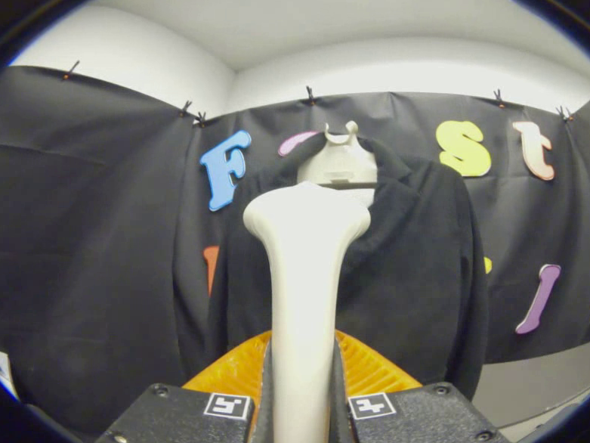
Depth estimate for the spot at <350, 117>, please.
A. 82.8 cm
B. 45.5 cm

A

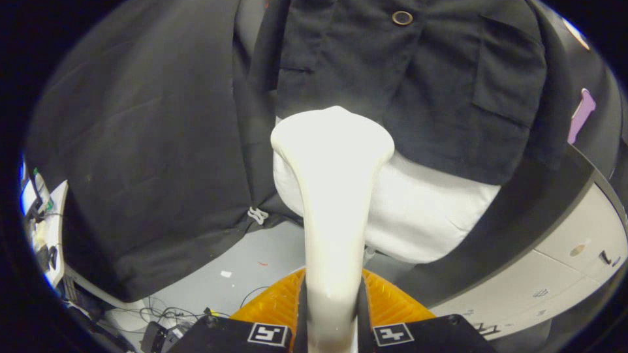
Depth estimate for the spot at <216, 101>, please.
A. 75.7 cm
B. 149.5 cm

A

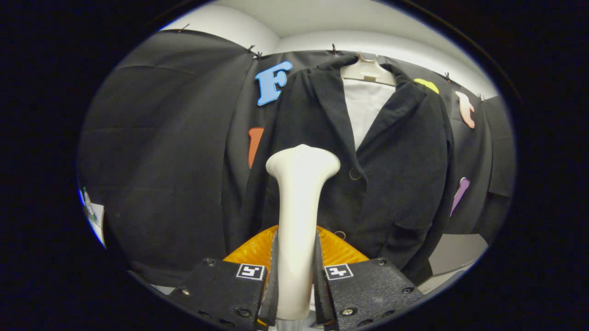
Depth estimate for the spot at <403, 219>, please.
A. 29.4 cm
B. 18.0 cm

B

